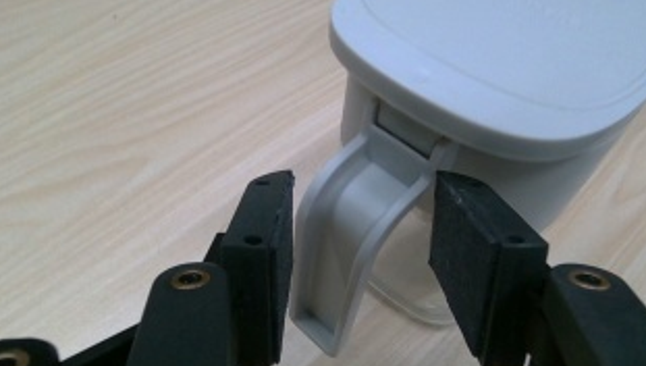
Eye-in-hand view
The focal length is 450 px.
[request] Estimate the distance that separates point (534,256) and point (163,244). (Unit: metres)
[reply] Roughly 0.160 m.
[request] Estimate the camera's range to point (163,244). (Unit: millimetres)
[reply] Roughly 195 mm.
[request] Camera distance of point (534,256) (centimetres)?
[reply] Roughly 7.6 cm.
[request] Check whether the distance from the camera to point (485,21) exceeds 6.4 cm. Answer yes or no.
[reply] Yes.
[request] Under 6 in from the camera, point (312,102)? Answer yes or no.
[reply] No.
